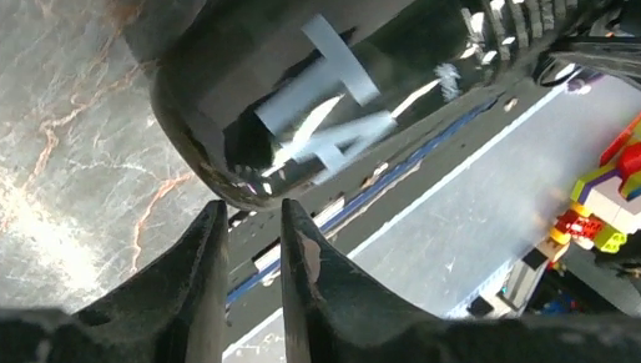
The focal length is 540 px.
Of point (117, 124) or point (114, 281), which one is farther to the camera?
point (114, 281)

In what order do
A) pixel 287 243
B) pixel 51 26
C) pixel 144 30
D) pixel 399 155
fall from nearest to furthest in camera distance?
pixel 287 243
pixel 51 26
pixel 144 30
pixel 399 155

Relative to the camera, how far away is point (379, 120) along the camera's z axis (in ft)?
0.527

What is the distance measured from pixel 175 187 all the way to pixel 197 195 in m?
0.016

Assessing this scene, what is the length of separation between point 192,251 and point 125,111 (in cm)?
10.8

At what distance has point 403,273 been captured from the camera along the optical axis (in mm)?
510

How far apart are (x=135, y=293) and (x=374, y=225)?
31.9 centimetres

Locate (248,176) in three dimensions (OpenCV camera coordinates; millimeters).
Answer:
(-21, -2, 158)

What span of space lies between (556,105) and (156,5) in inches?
16.40

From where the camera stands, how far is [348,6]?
0.477 ft

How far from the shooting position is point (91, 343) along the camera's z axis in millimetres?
39

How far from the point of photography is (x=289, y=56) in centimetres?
14.7

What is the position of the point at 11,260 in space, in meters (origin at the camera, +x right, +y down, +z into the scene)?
(-0.120, 0.031, 0.199)

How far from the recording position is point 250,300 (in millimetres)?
341

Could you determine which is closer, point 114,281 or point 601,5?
point 114,281

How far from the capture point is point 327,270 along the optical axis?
9.5 cm

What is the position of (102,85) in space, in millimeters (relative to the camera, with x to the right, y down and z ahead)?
(-75, -33, 178)

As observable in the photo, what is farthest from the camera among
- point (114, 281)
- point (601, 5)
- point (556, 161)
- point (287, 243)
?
point (556, 161)

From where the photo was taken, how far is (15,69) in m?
0.153

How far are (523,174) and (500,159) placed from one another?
0.087 metres

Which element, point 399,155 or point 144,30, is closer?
point 144,30

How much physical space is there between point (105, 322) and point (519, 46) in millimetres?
145

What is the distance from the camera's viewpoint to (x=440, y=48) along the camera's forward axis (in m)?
0.153
